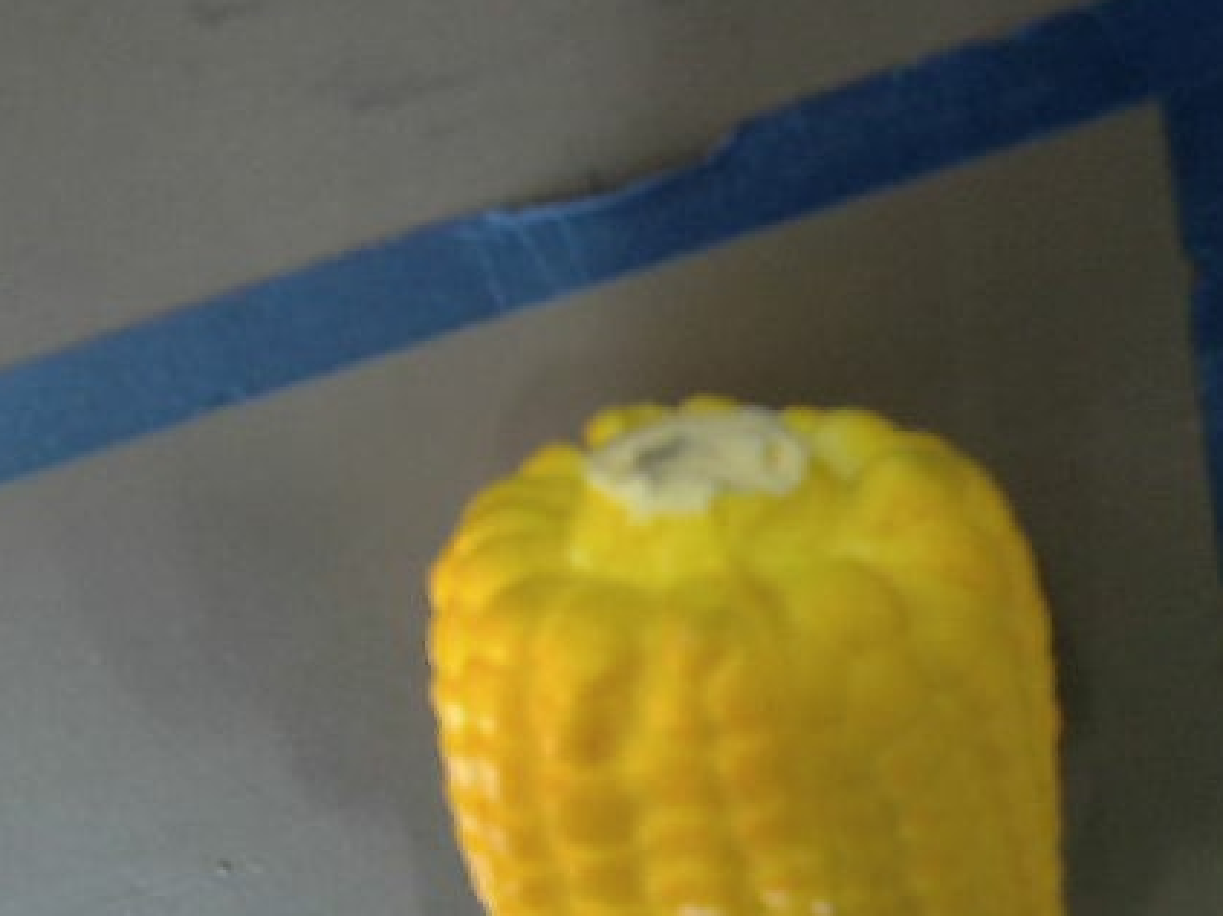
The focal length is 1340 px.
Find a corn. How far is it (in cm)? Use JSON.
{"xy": [750, 723], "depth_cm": 9.3}
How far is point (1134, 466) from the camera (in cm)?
13.5
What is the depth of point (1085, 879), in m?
0.160
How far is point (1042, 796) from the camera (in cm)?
10.8
